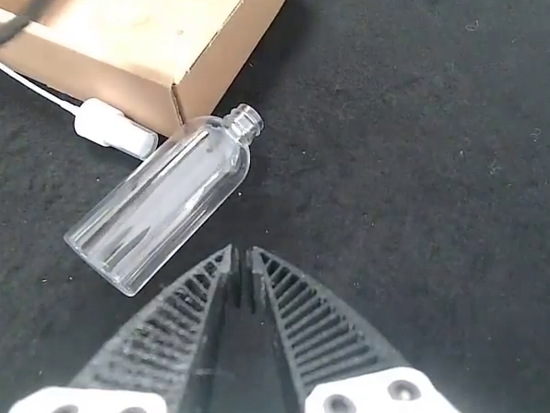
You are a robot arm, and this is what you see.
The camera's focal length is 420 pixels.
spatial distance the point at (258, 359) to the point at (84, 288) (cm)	9
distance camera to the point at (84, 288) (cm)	20
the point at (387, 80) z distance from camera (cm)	25
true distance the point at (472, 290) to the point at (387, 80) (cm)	13
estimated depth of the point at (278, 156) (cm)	23
